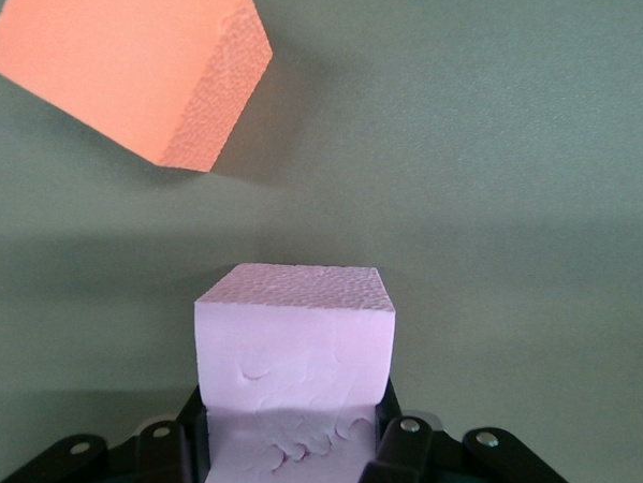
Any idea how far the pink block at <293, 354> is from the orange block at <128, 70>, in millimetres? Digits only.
98
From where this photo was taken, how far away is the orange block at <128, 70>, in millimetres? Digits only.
122
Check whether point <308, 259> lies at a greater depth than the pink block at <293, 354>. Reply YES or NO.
YES
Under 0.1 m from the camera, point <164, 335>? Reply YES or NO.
NO
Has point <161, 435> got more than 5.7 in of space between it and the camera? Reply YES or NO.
NO
